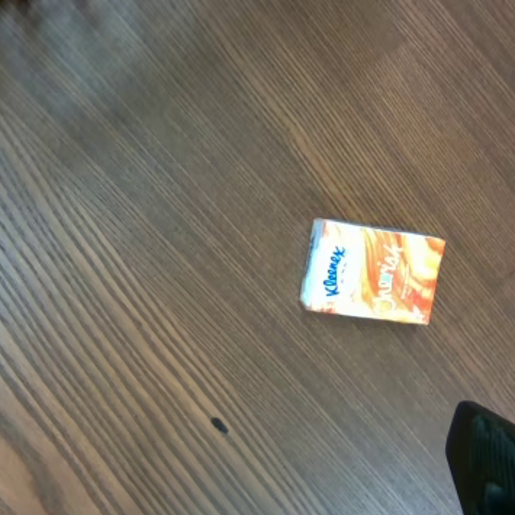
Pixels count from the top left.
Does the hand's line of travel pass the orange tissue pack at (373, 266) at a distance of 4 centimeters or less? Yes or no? No
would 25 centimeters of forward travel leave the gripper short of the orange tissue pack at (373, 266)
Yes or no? No
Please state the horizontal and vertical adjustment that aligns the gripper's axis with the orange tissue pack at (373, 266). 9.0 centimeters right; 4.6 centimeters down
